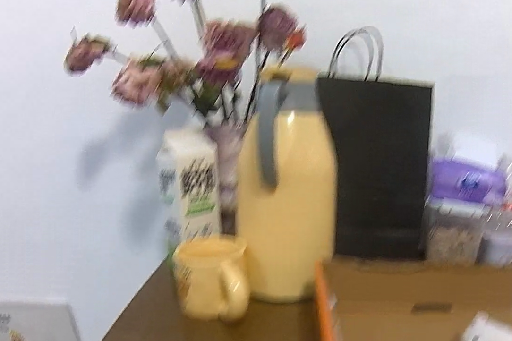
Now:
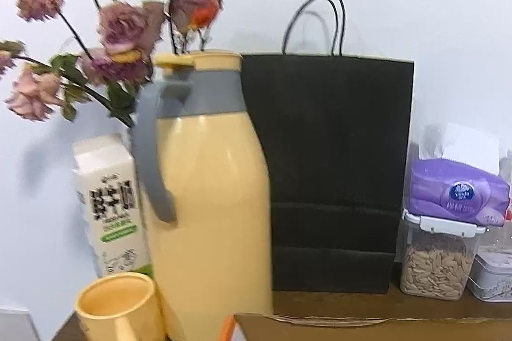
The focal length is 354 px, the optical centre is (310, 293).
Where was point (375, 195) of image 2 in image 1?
[406, 185]
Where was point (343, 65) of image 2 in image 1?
[381, 86]
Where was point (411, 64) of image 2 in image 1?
[431, 86]
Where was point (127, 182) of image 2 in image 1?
[211, 166]
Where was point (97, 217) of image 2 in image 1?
[184, 194]
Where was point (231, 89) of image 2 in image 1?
[312, 95]
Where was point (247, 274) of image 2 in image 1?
[321, 236]
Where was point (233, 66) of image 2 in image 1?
[313, 79]
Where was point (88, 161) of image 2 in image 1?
[179, 146]
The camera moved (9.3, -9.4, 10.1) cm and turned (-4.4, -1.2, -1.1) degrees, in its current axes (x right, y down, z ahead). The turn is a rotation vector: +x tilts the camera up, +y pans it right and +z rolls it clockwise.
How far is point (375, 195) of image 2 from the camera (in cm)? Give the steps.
Match in image 1: (406, 185)
Lens distortion: too large to triangulate
Depth by eye ≈ 44.5 cm
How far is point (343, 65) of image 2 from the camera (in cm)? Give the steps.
Match in image 1: (381, 86)
Lens distortion: too large to triangulate
Depth by eye ≈ 36.3 cm
